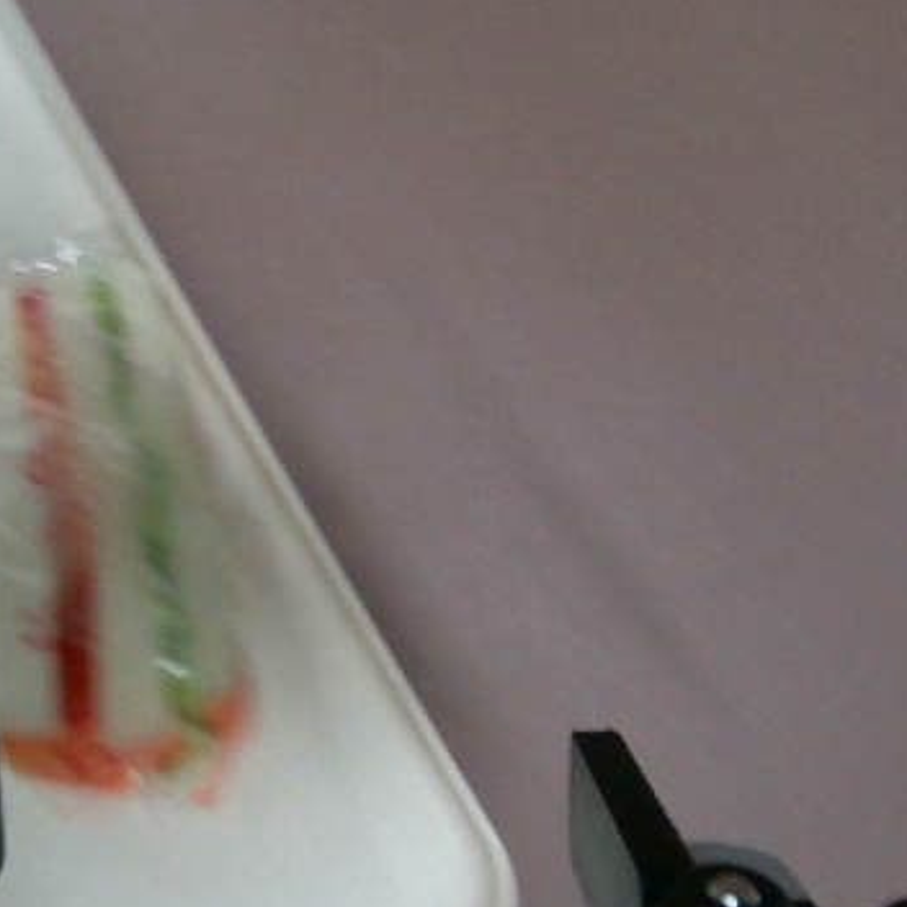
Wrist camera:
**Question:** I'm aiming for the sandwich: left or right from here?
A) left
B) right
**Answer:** A

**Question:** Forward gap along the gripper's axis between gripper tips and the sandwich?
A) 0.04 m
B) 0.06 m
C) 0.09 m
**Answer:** C

